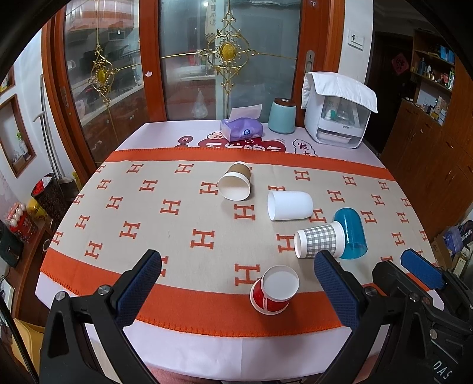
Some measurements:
**Question:** For a robot that picked up the cloth @ (142, 206), which way would it carry it to reach the checked cup @ (320, 240), left or right in the frame?
**Answer:** Right

**Question:** Left or right: which way does the red cup @ (273, 292) travel to reach the cloth @ (142, 206) in this shot?
**Answer:** Left

**Question:** Toward the brown cup @ (235, 185) in the image: is the red cup @ (273, 292) moved up or down?
**Answer:** Up

**Question:** Horizontally in the photo, is the path from the red cup @ (273, 292) to the blue cup @ (351, 233) to the right or to the left?
**Answer:** Right

**Question:** In the image, does the red cup @ (273, 292) appear up or down from the blue cup @ (351, 233)?
**Answer:** Down

**Question:** Look at the brown cup @ (235, 185). Is the red cup @ (273, 292) closer to the camera than that, or farther?
**Answer:** Closer

